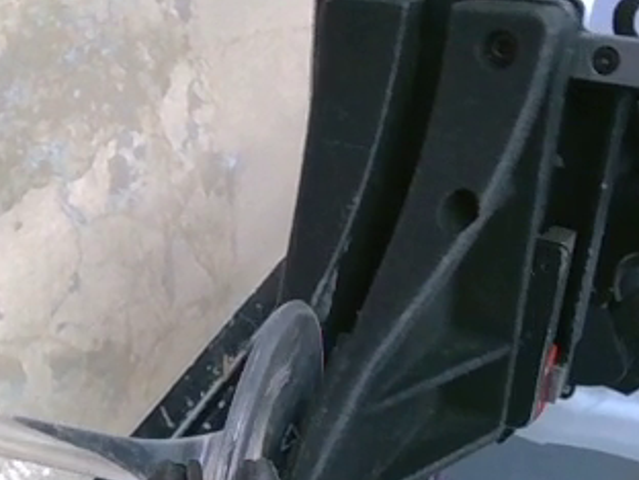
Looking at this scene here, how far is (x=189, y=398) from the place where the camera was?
0.436 meters

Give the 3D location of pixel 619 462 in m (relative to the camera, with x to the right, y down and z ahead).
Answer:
(0.241, 0.180, 0.711)

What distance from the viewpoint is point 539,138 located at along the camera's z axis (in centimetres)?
18.8

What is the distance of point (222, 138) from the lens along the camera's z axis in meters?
0.494

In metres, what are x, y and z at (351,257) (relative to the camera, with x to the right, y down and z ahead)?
(0.006, 0.004, 0.188)

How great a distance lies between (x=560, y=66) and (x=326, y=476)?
95mm

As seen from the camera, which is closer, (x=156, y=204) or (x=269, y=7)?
(x=156, y=204)

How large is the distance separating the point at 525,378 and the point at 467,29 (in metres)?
0.079

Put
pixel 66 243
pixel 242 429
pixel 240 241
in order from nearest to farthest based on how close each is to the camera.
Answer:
1. pixel 242 429
2. pixel 66 243
3. pixel 240 241

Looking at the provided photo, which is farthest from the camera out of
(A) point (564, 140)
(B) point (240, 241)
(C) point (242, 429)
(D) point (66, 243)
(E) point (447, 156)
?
(B) point (240, 241)

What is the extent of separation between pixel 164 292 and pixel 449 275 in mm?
279

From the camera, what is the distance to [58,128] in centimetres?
42.0

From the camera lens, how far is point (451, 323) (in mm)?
195

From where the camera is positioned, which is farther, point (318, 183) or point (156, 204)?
point (156, 204)

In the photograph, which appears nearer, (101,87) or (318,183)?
(318,183)

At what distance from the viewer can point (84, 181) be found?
1.387 ft

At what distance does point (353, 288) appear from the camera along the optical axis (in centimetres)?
18.7

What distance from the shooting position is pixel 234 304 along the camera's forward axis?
0.472m

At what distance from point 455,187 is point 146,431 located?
0.909 feet

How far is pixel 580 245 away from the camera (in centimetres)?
20.9

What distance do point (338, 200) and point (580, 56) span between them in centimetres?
5.9

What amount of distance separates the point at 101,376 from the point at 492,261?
0.259 meters

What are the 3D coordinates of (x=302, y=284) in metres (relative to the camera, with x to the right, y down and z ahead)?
(-0.004, 0.010, 0.187)
